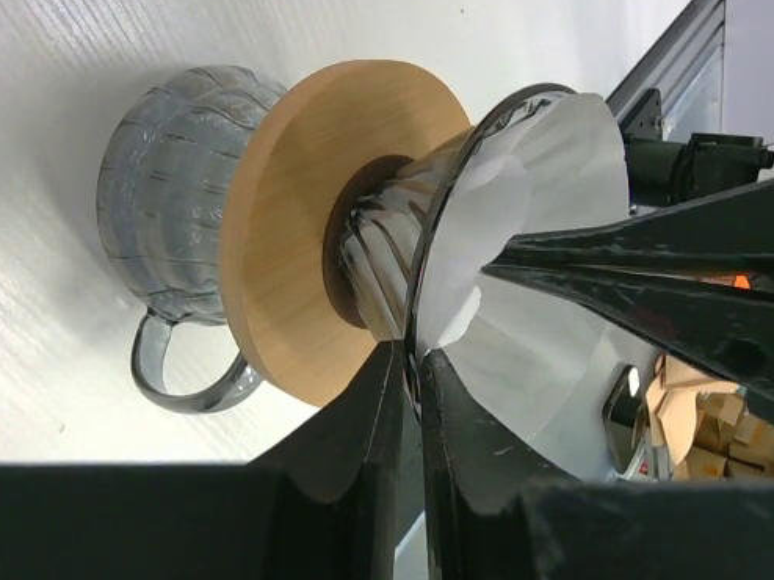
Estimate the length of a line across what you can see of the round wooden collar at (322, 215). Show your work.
Physical size ≈ 10.3 cm
Opposite edges: (257, 369), (388, 62)
Apparent size = √((388 - 257)² + (369 - 62)²) = 334 px
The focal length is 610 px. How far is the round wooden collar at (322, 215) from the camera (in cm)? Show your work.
Depth = focal length × physical size / apparent size = 610 × 10.3 / 334 = 18.8 cm
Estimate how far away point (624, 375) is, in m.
0.76
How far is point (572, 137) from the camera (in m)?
0.18
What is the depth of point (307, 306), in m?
0.19
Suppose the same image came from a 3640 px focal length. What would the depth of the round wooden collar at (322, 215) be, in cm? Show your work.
Depth = focal length × physical size / apparent size = 3640 × 10.3 / 334 = 112.3 cm
